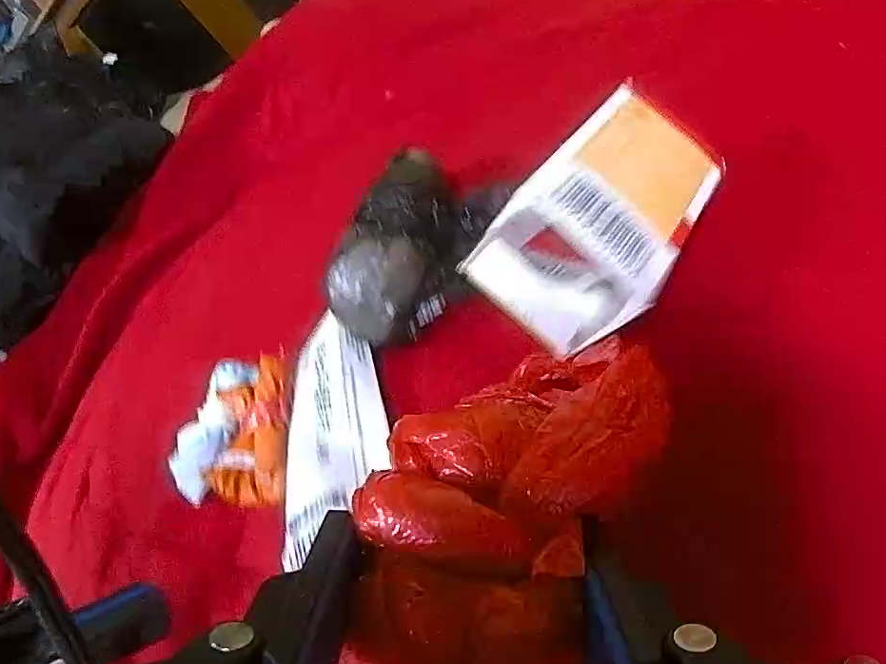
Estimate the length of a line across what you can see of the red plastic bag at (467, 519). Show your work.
Actual size ~ 4.3 cm
Endpoints: (366, 483), (582, 561)
Apparent size = sqrt((582 - 366)**2 + (561 - 483)**2) = 230 px
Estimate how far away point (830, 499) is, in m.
0.128
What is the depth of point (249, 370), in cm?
28.2
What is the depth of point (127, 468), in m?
0.346
